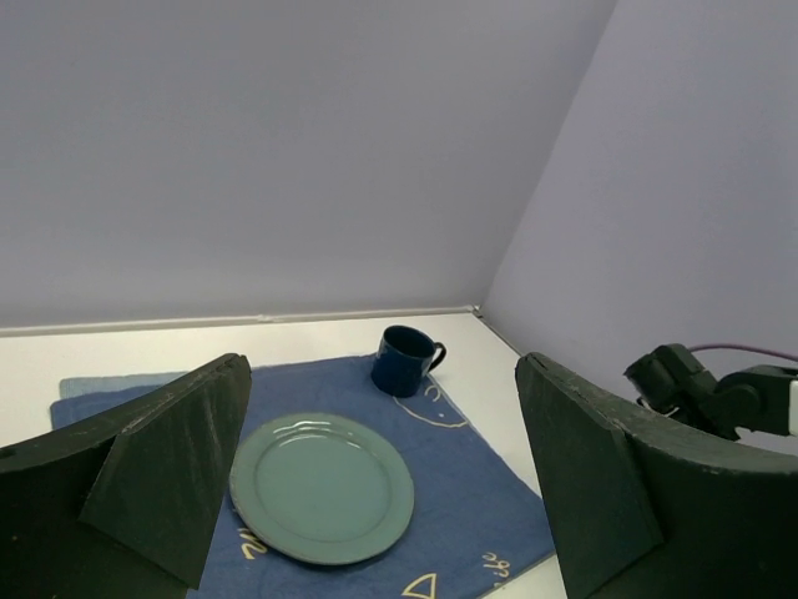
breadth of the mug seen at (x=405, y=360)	3.4 inches
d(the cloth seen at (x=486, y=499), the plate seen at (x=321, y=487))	8.8 inches
